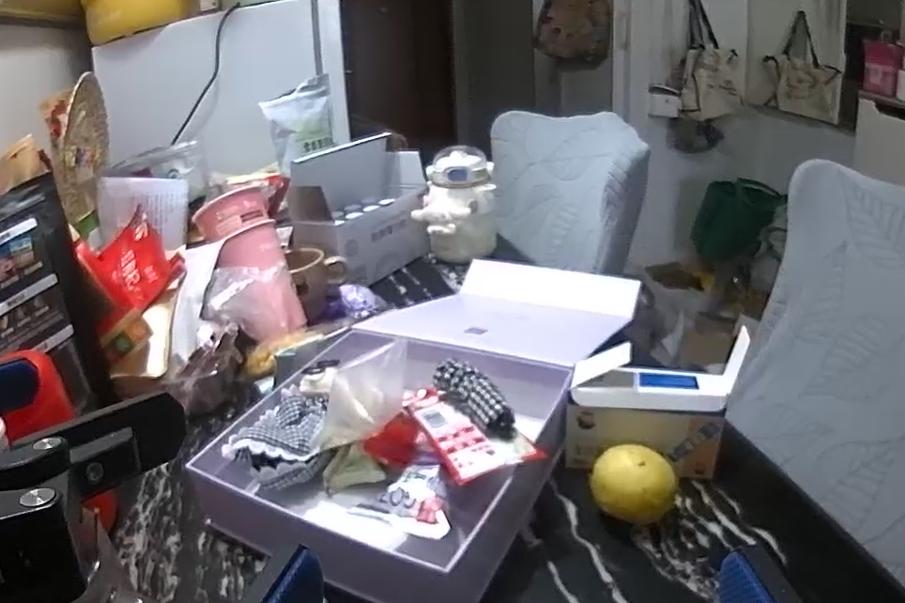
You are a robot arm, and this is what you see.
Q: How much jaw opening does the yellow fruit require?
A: ~2.3 in.
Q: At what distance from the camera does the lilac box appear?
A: ~11.5 in.
